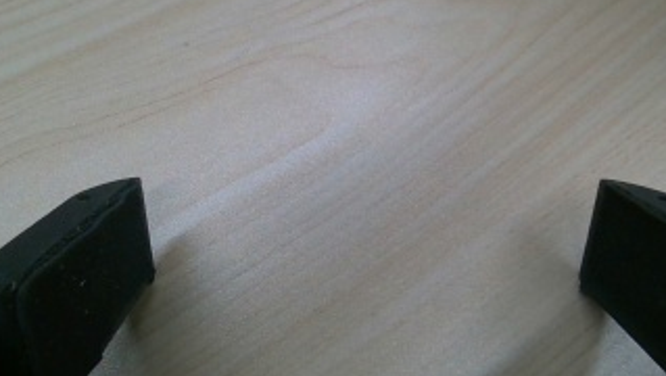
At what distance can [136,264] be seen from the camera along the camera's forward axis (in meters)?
0.083

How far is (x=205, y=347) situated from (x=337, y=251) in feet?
0.124

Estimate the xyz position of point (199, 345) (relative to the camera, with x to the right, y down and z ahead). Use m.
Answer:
(-0.030, 0.036, 0.103)

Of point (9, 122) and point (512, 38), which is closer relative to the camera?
point (9, 122)

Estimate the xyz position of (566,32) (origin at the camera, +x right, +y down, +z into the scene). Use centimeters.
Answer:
(7.8, -5.2, 15.0)

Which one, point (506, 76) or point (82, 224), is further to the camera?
point (506, 76)

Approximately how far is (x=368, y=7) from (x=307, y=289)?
0.095 m

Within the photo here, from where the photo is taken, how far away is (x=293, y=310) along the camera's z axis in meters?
0.108

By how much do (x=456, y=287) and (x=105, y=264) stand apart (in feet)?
0.258

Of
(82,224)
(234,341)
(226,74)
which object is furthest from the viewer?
(226,74)

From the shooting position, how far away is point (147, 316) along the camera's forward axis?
0.105 m

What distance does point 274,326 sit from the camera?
10.6 cm

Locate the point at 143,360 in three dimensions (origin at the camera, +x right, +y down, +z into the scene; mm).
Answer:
(-43, 39, 102)

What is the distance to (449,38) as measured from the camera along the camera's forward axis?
0.477 ft

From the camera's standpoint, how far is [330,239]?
0.115 m

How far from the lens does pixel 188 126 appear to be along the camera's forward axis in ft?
0.416

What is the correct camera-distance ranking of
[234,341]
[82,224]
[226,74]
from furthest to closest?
[226,74] → [234,341] → [82,224]

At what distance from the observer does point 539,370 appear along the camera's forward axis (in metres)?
0.106

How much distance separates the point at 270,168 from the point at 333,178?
17mm

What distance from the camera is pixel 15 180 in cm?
11.7

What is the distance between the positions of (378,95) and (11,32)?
11.5 centimetres

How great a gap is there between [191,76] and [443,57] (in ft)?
0.256

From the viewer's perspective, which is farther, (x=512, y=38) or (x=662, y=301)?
(x=512, y=38)
